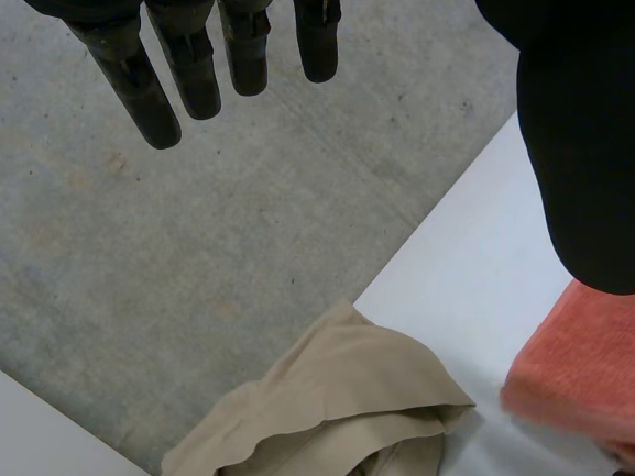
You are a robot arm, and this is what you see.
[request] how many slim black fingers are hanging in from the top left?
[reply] There are four slim black fingers at the top left.
[request] If you stretched a string from pixel (220, 214) straight to pixel (156, 201), how long would it be? In inches, please.
[reply] ~3.7 inches
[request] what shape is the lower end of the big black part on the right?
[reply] rounded, like a blunt thumb
[request] How far would I have to move to get from the beige garment at (330, 428) to pixel (57, 259) in a straight line? In inches, please.
[reply] ~20.4 inches
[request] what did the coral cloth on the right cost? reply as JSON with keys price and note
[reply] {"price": null, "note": "can't tell the price from the photo"}
